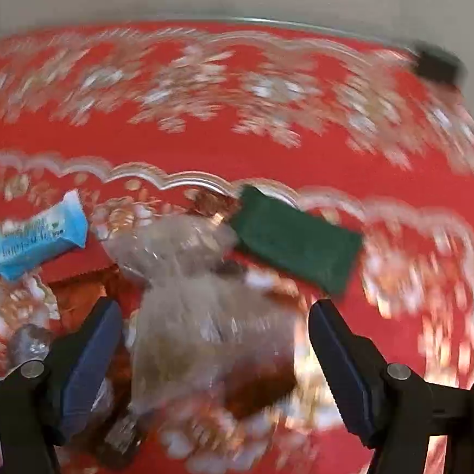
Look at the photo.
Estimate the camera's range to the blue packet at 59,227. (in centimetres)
Approximately 21.4 centimetres.
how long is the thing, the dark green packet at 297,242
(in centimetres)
Approximately 8.6 centimetres.
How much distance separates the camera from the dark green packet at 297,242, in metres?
Approximately 0.212 metres.
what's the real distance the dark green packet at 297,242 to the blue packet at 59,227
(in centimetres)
Approximately 16.2 centimetres.
